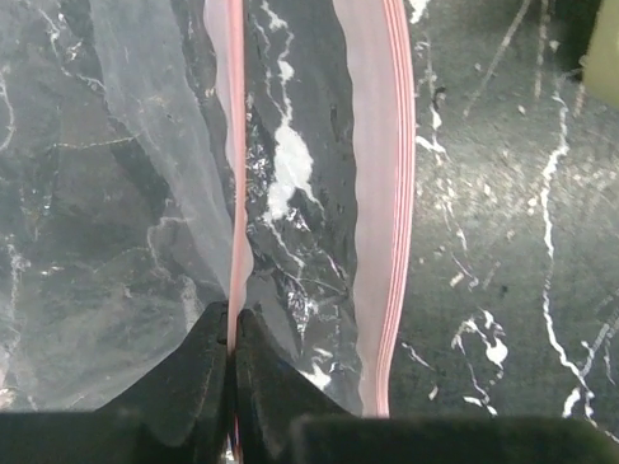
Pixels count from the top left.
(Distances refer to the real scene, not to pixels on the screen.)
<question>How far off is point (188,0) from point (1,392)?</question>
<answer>approx. 6 in</answer>
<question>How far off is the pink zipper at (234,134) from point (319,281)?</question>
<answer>approx. 2 in</answer>
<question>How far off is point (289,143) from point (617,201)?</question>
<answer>approx. 3 in</answer>
